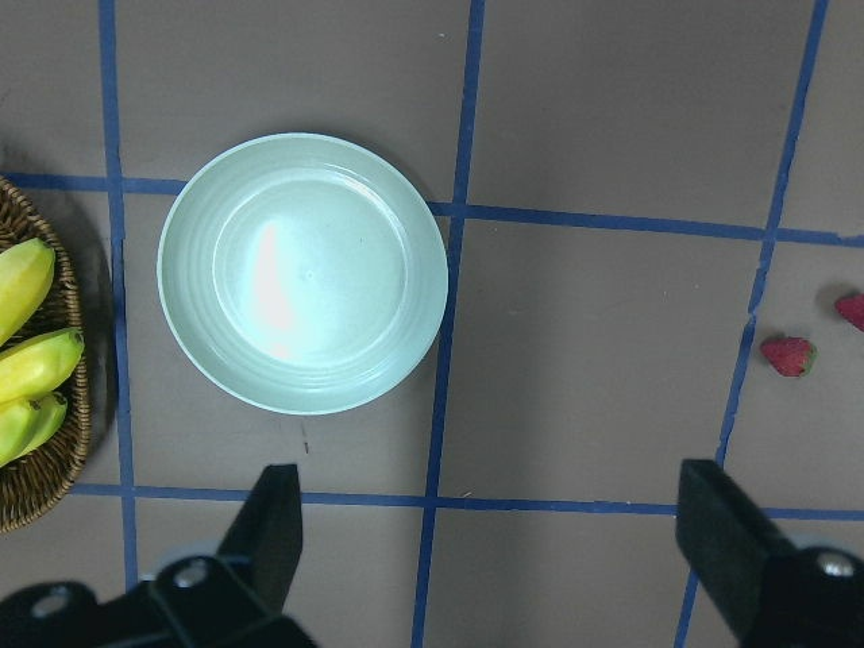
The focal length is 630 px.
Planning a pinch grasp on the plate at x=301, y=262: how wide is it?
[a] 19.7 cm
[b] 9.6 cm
a
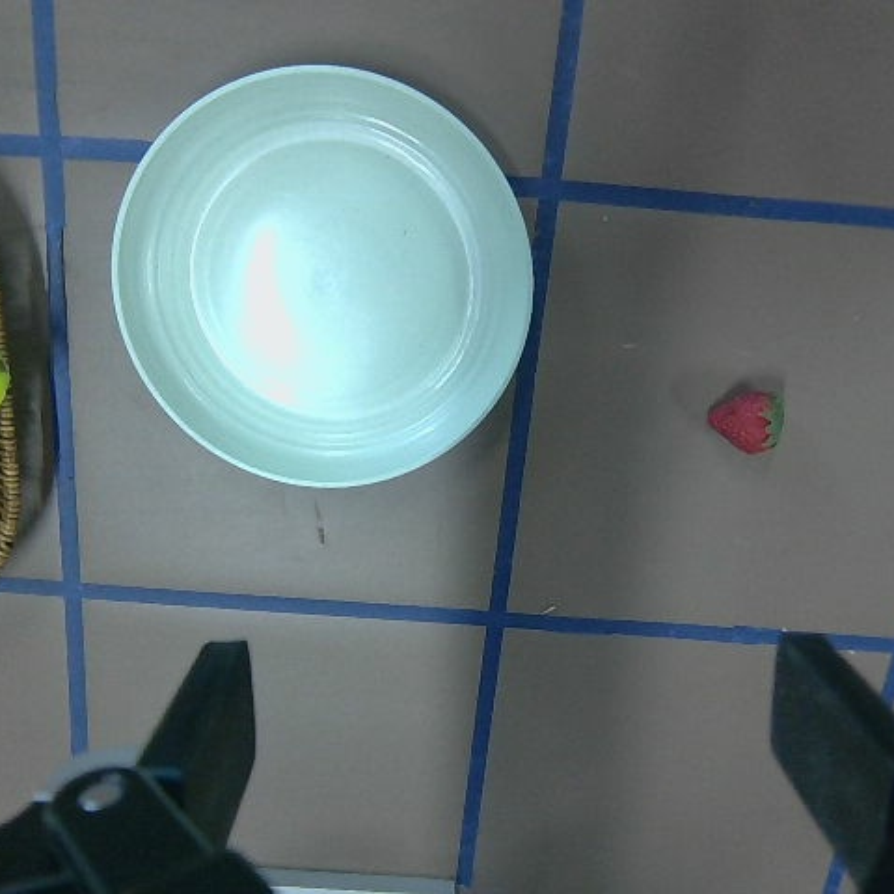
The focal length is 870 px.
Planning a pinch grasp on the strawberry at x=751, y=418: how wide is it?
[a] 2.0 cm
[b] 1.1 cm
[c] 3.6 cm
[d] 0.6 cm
c
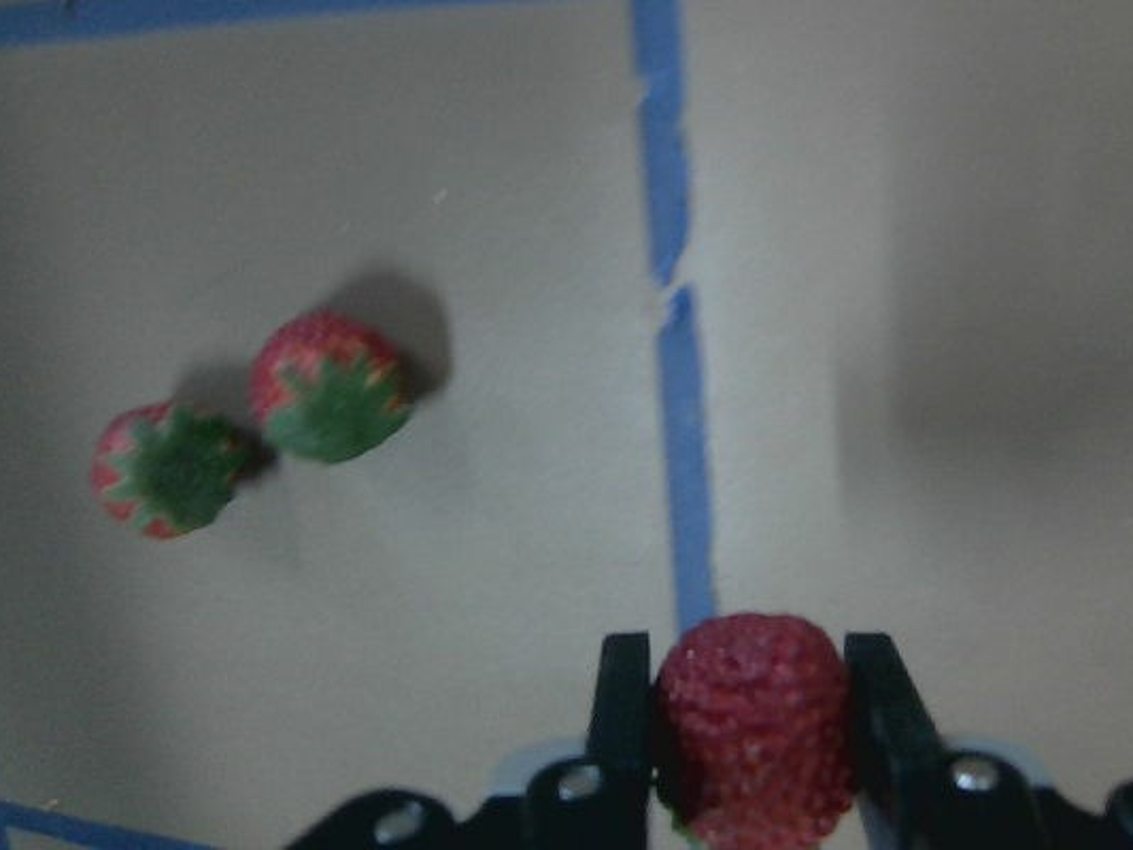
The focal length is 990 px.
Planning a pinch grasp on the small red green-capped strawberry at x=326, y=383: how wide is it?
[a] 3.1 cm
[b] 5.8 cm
a
